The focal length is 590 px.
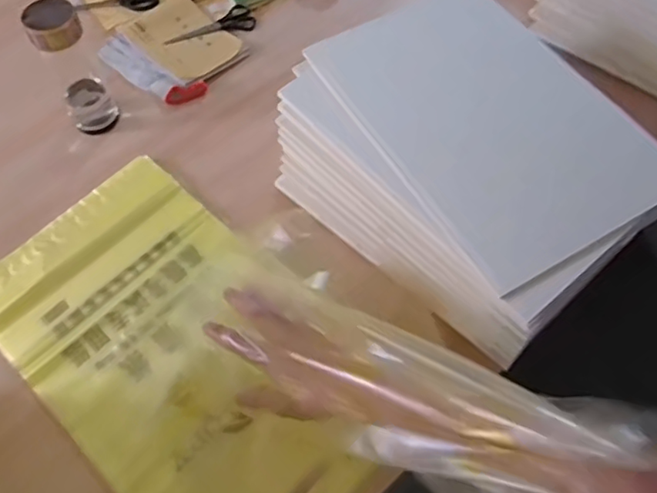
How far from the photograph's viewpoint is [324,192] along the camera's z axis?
729mm

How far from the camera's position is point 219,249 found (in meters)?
0.750

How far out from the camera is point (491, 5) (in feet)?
2.364

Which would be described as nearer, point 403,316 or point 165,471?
point 165,471

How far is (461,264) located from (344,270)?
18.7cm

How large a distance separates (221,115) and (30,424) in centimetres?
49.2

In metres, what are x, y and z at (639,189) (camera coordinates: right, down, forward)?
(0.352, -0.065, 0.669)

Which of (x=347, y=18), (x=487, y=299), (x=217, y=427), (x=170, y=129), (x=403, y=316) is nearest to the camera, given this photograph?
(x=487, y=299)

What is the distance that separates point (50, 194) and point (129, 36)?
28.9 centimetres

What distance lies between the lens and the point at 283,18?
0.962 metres

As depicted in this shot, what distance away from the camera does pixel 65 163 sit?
84.9 cm

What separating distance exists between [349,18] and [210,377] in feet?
2.116

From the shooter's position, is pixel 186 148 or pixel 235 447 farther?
pixel 186 148

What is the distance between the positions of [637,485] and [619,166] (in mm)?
429

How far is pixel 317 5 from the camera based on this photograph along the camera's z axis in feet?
3.206

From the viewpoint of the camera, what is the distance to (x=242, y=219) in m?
0.913

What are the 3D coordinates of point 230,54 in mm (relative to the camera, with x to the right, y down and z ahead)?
(-154, -302, 899)

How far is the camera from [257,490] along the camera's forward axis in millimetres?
627

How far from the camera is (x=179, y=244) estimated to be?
0.752 m

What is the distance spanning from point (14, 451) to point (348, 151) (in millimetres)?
480

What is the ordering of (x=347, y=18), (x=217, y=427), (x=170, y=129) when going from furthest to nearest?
1. (x=347, y=18)
2. (x=170, y=129)
3. (x=217, y=427)

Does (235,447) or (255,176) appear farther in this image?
(255,176)

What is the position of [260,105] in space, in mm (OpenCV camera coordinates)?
(-107, -223, 906)
